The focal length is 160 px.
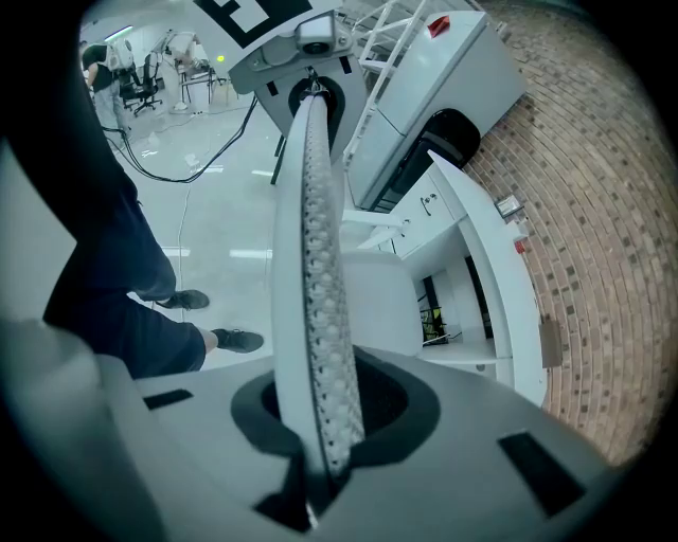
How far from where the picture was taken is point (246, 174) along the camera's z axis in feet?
3.409

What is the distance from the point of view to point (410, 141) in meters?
0.717

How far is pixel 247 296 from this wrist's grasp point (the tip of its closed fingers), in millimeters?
799

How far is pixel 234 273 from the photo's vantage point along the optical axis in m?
0.772

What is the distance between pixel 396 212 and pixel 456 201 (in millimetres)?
369

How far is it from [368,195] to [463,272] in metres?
0.839

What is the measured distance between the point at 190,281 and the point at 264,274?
41.7 centimetres

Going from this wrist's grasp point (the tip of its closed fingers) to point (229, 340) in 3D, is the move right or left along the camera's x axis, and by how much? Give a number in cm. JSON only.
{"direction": "left", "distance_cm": 46.4}

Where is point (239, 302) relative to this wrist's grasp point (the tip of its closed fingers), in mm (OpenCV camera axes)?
(-494, 117, 623)

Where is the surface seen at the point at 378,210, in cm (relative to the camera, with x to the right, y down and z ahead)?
(30.8, -44.7, 114.9)

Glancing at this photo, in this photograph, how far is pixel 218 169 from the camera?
0.970 m

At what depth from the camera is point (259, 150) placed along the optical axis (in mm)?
1182

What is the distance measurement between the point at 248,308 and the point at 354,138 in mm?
1511

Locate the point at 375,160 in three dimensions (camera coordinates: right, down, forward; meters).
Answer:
(0.251, -0.730, 0.935)

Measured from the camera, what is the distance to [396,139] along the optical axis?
0.721 meters

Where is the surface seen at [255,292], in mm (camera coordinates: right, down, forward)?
(-431, 125, 776)

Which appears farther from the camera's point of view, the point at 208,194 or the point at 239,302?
the point at 208,194

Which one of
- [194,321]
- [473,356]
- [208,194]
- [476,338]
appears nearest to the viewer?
[473,356]

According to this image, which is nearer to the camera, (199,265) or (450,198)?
(450,198)

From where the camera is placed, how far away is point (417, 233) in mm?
699

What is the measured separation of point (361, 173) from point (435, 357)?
1.285 metres

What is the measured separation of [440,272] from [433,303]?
23.7 centimetres

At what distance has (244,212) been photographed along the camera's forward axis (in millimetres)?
920

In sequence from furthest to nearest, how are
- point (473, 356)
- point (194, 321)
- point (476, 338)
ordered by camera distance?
point (476, 338)
point (194, 321)
point (473, 356)

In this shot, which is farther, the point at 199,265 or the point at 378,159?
the point at 378,159

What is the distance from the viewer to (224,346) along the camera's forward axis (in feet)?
1.811

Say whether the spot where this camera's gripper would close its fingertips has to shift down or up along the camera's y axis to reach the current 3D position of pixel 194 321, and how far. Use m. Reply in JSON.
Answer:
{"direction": "down", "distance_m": 0.208}
